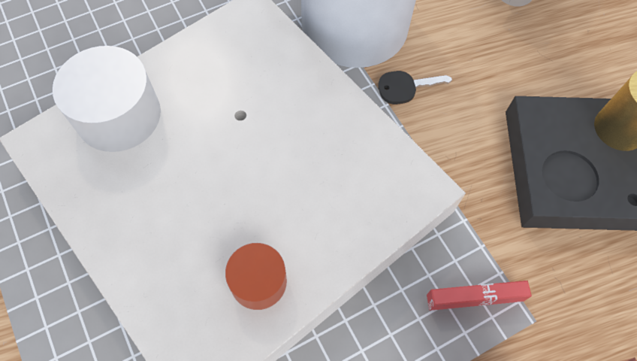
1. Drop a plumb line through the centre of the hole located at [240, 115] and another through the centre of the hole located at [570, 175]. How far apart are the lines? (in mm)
about 216 millimeters
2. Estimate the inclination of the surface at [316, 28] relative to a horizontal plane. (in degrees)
about 90°
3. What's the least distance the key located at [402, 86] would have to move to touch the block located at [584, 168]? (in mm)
about 45 millimeters
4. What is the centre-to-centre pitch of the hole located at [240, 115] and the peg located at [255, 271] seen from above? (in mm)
about 110 millimeters
